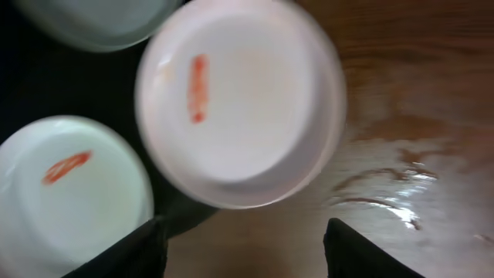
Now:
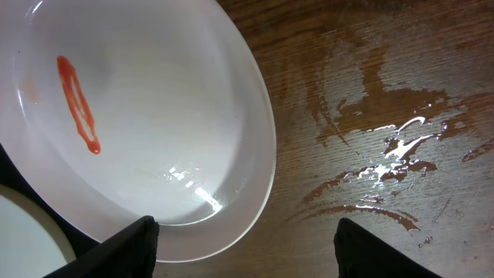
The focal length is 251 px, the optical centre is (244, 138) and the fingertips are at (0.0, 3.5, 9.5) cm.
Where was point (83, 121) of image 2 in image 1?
[195, 100]
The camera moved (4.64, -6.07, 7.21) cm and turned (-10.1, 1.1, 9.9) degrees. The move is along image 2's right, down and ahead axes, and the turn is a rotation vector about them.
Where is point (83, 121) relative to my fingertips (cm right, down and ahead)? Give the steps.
Match in image 1: (195, 100)
Lens distortion: small
Corrected for the turn = (195, 100) rotated by (10.1, -1.1, -9.9) degrees = (178, 63)
Shift in x = 178 - 83 = 95 px
Pixels from centre = 178 - 244 = -66 px
Depth = (focal length * move right - pixels from centre * move ahead) / shift = (251 * 4.64 - (-66) * 7.21) / 95 = (1164.64 - (-475.86)) / 95 = 1640.5 / 95 = 17.3 cm
Right of the camera = (x - centre x) * depth / focal length = (83 - 244) * 17.3 / 251 = -11.1 cm
Down from the camera = (y - centre y) * depth / focal length = (121 - 138) * 17.3 / 251 = -1.2 cm
Offset = (right, down, depth) - fingertips = (-11.1, -1.2, 17.3) - (0.0, 3.5, 9.5) = (-11.1, -4.7, 7.8) cm
Between the fingers? no
